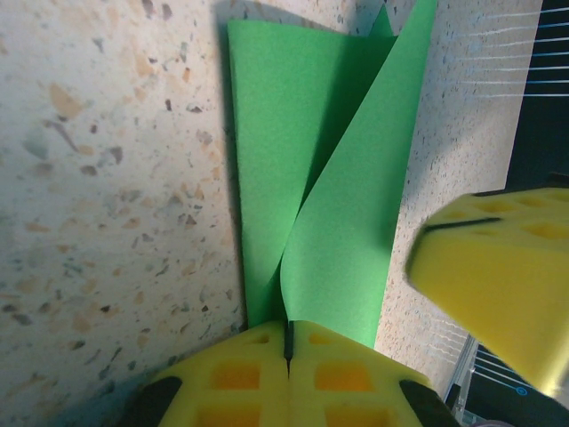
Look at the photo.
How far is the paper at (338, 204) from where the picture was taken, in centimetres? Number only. 9.7
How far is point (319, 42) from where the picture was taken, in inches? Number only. 3.2
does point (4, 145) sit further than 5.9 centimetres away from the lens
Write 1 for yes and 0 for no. 0
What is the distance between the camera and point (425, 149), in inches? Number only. 6.8
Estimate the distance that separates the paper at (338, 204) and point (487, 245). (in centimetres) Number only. 3.8
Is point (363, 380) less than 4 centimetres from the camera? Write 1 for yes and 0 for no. 0
